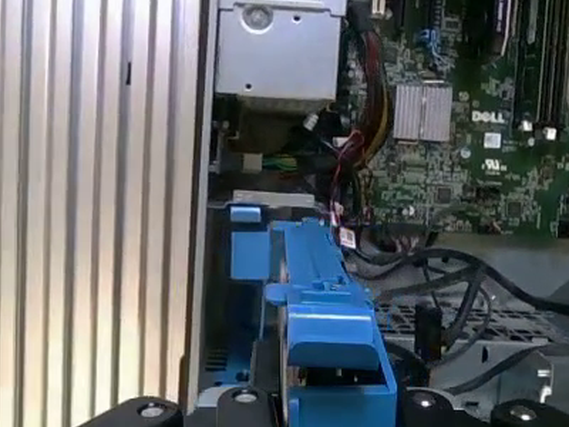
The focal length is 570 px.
ok so the surface at <566, 423> and the surface at <94, 338>, which one is further away from the camera in this shot
The surface at <94, 338>

The surface at <481, 207> is how far from the surface at <94, 338>? No need to be exact.
34 centimetres

how far apart the surface at <219, 309> and the surface at <457, 100>
No need to be exact.
25 centimetres

Tell me the distance from the camera to the surface at <219, 309>. No need to be exact.
38 centimetres

Is the surface at <481, 207> at a shallower depth than the surface at <298, 170>?
No

In this photo, does the surface at <354, 84> lie less than 70 centimetres from the point the shot was taken from?
Yes

What's the distance from my viewpoint to the surface at <457, 100>? No need to be exact.
45 centimetres

